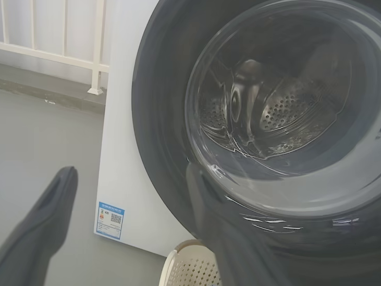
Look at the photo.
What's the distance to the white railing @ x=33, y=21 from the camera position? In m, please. Around 1.294 m.
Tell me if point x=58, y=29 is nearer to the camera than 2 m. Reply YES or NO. YES
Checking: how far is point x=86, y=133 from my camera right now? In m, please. Its depth is about 1.157 m.
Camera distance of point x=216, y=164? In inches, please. Roughly 21.7 in.
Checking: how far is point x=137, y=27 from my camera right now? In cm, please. About 42.8 cm.
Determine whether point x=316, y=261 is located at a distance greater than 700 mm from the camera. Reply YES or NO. NO
